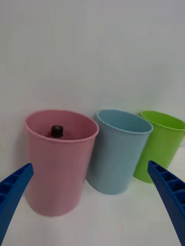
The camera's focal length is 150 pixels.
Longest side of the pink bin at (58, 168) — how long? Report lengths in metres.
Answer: 0.266
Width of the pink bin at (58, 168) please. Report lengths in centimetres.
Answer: 14.2
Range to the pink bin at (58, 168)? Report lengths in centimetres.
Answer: 30.5
